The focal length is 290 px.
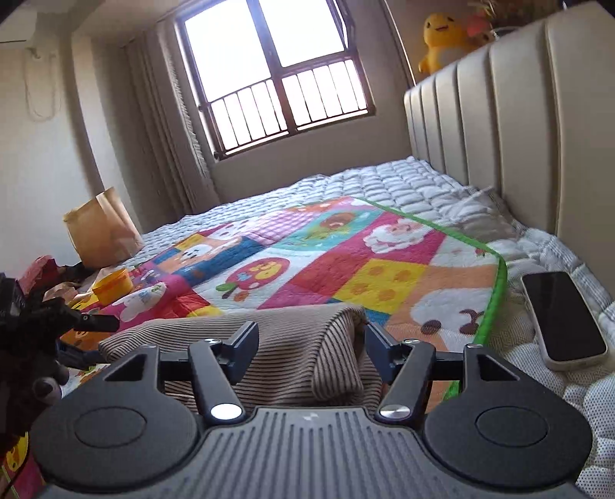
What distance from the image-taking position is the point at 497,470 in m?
0.033

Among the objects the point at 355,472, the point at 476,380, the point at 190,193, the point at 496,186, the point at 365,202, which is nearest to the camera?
the point at 355,472

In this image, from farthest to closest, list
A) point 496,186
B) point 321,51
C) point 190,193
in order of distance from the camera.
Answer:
point 190,193 → point 321,51 → point 496,186

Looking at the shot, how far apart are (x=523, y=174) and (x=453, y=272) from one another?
23.1cm

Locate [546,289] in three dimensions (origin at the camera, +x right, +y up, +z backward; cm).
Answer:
(25.8, -3.2, -23.7)

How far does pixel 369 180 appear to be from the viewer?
3.155ft

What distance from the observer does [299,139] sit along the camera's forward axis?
208.1 centimetres

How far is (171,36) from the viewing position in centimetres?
172.3

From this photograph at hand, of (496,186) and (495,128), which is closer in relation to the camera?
(495,128)

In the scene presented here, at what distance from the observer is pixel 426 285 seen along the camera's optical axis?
322 millimetres

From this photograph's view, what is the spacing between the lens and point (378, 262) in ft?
1.334

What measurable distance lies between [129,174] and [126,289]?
1.783m

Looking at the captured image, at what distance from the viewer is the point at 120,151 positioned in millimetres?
1827

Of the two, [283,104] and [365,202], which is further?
[283,104]

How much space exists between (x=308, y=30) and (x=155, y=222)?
2.058m

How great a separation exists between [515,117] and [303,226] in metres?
0.524

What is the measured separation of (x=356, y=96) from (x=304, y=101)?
41.9 cm

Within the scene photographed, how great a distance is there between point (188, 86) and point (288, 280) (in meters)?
2.365

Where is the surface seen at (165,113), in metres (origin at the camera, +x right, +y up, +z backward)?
(-1.238, 1.245, -1.958)

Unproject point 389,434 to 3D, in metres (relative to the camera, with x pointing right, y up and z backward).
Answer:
(0.016, -0.035, -0.049)

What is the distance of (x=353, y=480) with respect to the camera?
0.124ft

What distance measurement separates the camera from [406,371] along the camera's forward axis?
0.241 feet

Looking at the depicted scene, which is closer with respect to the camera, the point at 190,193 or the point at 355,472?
the point at 355,472
